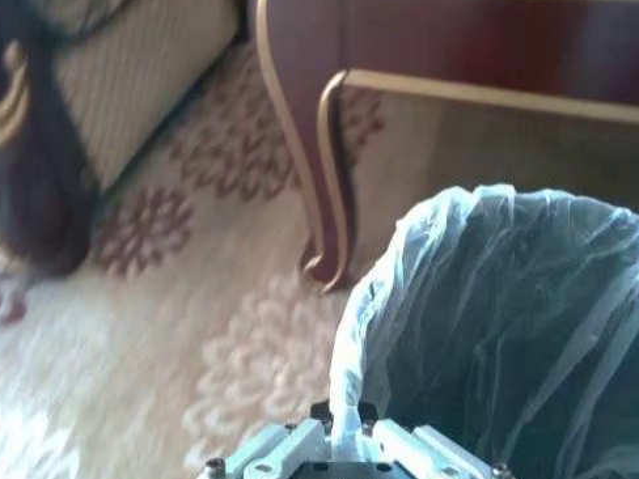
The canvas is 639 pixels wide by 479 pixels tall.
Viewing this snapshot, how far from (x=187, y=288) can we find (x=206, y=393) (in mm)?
190

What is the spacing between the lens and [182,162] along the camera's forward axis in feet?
3.325

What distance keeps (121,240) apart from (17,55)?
0.306 meters

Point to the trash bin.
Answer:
(551,347)

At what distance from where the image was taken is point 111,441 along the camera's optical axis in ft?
2.008

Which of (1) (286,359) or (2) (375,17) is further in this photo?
(1) (286,359)

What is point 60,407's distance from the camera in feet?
2.134

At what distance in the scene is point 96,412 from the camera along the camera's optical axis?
64.1cm

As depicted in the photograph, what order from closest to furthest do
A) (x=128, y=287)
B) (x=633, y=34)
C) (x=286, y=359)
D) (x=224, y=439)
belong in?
(x=633, y=34)
(x=224, y=439)
(x=286, y=359)
(x=128, y=287)

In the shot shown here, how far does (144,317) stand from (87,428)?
17.2 cm

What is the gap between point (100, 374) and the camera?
2.242 ft

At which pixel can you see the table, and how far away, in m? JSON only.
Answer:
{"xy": [447, 33], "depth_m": 0.498}

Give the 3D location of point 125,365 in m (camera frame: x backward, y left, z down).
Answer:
(-0.693, 0.322, 0.157)

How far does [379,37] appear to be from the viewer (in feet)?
1.731

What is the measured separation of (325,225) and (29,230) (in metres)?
0.513

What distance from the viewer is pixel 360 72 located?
562 millimetres

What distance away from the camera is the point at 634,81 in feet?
1.499

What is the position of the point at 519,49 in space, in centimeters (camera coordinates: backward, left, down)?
(-48.0, -22.0, -15.8)

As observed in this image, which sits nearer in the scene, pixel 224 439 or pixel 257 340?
pixel 224 439
